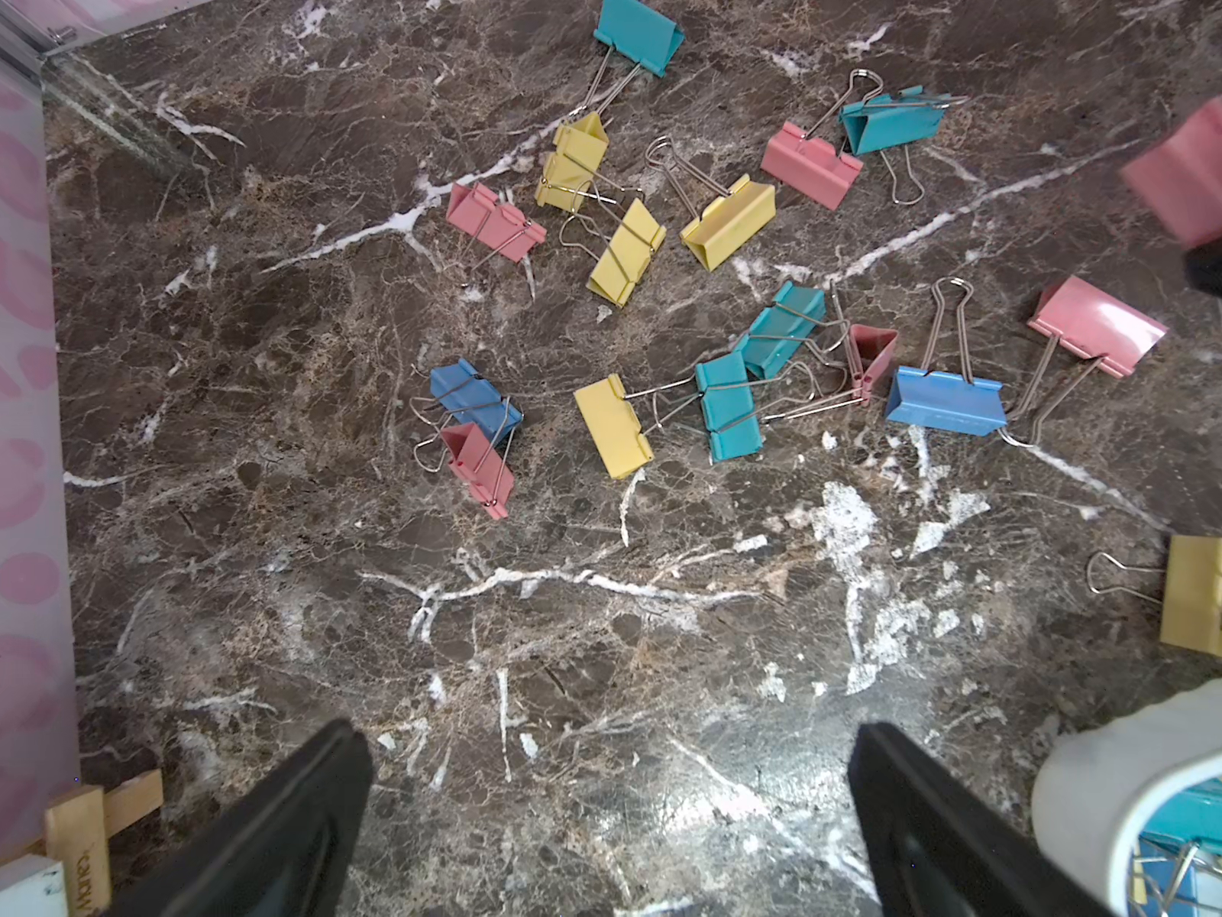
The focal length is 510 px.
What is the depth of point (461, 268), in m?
0.32
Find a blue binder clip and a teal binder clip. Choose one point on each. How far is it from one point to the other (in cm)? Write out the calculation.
Blue binder clip: at (953, 403), depth ≈ 26.2 cm
Teal binder clip: at (724, 387), depth ≈ 27.7 cm
Difference across the image ≈ 11.4 cm
Depth difference = 27.7 - 26.2 = 1.5 cm
Total distance = sqrt(difference across the image^2 + depth difference^2) = sqrt(11.4^2 + 1.5^2) = 11.5 cm
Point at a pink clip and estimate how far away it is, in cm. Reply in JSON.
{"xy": [510, 234], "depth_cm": 29.6}
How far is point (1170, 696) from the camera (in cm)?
25.1
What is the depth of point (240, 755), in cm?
30.1
